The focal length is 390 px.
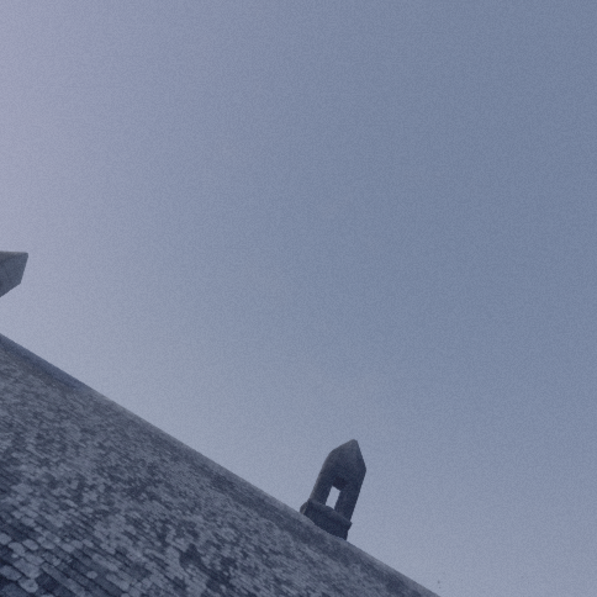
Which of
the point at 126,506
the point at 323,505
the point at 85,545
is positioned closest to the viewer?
the point at 85,545

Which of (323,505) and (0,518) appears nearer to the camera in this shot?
(0,518)

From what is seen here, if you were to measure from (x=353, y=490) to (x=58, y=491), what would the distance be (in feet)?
35.5

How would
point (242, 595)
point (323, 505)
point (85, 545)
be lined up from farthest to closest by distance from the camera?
point (323, 505) > point (242, 595) > point (85, 545)

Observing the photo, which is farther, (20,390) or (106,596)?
(20,390)

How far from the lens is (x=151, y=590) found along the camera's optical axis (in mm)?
8836

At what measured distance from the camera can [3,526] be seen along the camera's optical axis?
28.1 feet

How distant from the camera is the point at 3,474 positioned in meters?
9.90

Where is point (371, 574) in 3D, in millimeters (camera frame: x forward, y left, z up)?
(14075, -2583, -9838)

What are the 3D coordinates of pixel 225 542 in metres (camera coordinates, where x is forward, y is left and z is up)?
(11.74, 2.22, -7.31)

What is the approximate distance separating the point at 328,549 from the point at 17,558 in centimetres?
999

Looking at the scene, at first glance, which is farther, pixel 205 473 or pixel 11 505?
pixel 205 473

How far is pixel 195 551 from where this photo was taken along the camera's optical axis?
10700 millimetres

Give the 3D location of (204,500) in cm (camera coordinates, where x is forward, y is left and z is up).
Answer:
(1325, 322, -684)

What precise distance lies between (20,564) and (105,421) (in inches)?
281

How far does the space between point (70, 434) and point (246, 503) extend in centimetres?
655

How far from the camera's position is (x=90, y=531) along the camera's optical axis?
31.4 ft

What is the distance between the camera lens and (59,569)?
8252 millimetres

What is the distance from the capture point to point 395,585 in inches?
553

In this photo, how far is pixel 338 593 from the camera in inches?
480

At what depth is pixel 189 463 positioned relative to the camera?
1507 cm

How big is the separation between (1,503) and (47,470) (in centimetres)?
170

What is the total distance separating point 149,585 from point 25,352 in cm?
1230
